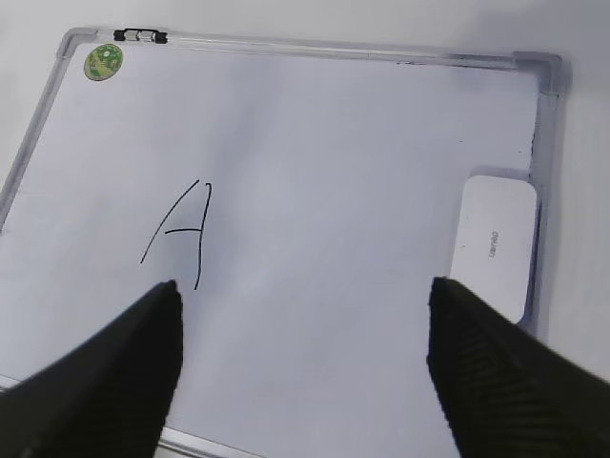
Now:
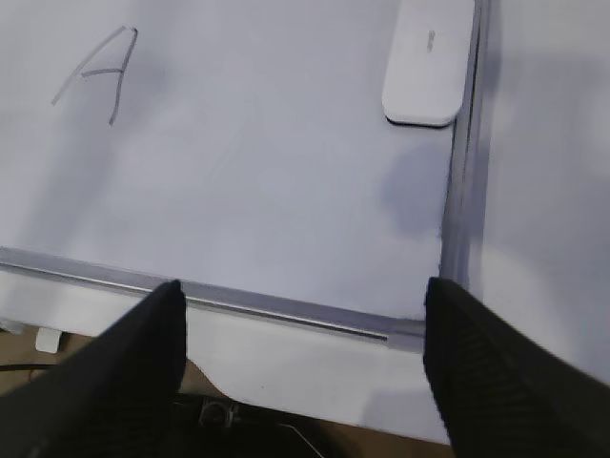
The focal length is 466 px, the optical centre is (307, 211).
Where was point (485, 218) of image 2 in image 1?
hidden
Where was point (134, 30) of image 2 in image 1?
[208, 184]
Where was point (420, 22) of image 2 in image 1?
[484, 217]
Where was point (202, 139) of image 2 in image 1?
[278, 313]
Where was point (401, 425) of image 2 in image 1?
out of view
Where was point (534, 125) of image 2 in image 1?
[591, 327]
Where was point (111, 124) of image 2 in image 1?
[196, 289]
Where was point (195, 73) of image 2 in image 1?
[268, 239]
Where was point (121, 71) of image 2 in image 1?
[200, 230]
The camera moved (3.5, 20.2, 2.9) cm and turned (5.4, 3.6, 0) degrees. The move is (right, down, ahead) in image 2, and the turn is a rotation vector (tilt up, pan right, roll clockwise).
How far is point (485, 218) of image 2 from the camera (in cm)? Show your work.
Same point in image 1: hidden, so can't triangulate
Depth ≈ 34.4 cm
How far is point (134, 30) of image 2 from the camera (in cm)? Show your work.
Same point in image 1: (208, 184)
Lens distortion: small
With the camera's turn undone = (208, 184) rotated by (-5.4, -3.6, 0) degrees = (177, 228)
Parallax in y = 228 − 30 = 198 px
Pixels from centre = 228 − 211 = 17 px
Depth = (focal length × move down − pixels from centre × move ahead) / parallax = (466 × 20.2 − 17 × 2.9) / 198 = (9413.2 − 49.3) / 198 = 9363.9 / 198 = 47.3 cm
